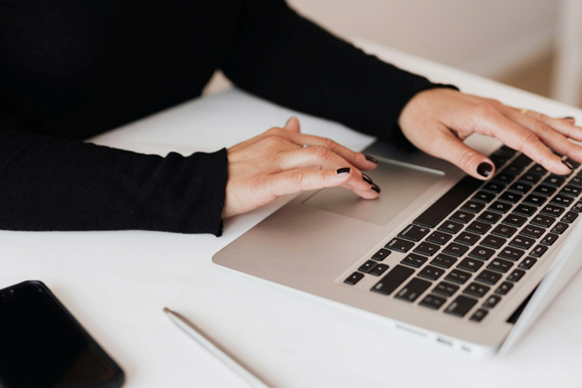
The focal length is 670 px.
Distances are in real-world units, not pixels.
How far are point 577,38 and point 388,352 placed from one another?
8.04 feet

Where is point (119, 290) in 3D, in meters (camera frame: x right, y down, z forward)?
(-0.15, 0.08, 0.57)

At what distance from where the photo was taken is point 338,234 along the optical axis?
63cm

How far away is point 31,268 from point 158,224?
122mm

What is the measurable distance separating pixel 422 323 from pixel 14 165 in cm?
43

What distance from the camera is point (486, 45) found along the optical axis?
2.79 meters

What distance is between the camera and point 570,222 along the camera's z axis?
623 mm

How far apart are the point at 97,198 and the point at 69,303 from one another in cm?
13

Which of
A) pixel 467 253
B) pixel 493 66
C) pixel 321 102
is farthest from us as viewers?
pixel 493 66

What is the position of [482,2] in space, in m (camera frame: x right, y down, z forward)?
(0.75, -0.75, 2.68)

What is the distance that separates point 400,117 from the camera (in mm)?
841

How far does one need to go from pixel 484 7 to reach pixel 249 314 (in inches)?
96.4

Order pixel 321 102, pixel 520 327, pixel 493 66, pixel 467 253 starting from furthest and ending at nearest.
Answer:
pixel 493 66, pixel 321 102, pixel 467 253, pixel 520 327

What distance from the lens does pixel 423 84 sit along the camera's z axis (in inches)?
33.7

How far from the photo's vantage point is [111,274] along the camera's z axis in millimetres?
598

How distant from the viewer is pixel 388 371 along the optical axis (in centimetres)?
47

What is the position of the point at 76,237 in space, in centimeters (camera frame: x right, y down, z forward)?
(-21, 4, 66)

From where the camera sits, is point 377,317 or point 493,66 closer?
point 377,317

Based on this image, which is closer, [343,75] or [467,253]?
[467,253]

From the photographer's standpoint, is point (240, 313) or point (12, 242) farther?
point (12, 242)

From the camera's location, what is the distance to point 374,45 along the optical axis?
115cm

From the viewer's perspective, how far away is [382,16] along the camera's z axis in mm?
2290

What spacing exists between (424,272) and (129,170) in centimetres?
31
